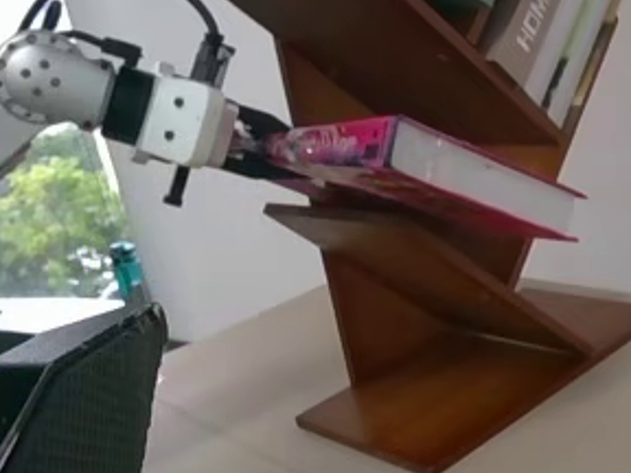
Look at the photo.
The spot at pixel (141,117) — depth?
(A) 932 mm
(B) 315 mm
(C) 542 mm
(C) 542 mm
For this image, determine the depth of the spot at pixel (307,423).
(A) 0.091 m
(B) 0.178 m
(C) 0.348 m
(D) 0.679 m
(D) 0.679 m
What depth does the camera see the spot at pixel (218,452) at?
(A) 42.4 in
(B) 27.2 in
(B) 27.2 in
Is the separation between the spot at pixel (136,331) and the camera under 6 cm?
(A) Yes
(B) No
(B) No
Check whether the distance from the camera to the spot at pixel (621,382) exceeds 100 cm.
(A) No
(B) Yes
(A) No
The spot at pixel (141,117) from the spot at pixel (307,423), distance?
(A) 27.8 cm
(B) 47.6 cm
(A) 27.8 cm
